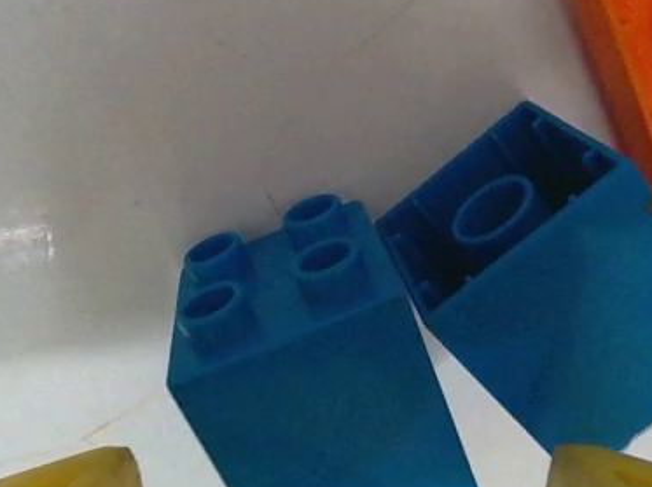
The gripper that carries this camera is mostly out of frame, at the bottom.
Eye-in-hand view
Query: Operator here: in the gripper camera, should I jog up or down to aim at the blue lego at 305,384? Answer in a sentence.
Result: Going by the hand-eye camera, the hand must shift toward the blue lego at 305,384 up.
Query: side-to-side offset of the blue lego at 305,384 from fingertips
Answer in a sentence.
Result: With respect to the gripper tips, the lateral displacement of the blue lego at 305,384 is 5 mm left.
